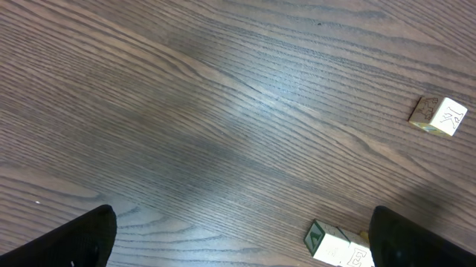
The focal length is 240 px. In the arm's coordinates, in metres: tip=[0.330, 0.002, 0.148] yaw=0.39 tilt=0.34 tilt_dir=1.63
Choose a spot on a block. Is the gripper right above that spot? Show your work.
Block: pixel (439, 113)
Spot straight below the gripper: (221, 146)
Offset right in the picture ≈ 0.213 m
Offset up in the picture ≈ 0.037 m
Picture right, in the arm's axes = (cos(yaw), sin(yaw)) = (cos(0.39), sin(0.39)) = (0.925, 0.380)
Picture up, in the arm's axes = (-sin(yaw), cos(yaw)) = (-0.380, 0.925)
Move = offset right · picture right + offset up · picture up = 0.213 · (0.925, 0.380) + 0.037 · (-0.380, 0.925) = (0.183, 0.115) m
New position = tip + move = (0.330, 0.002) + (0.183, 0.115) = (0.513, 0.117) m
Length of the move = √(0.183² + 0.115²) = 0.216 m
Lined up (within 0.02 m)? 0.216 ≥ 0.02, so no
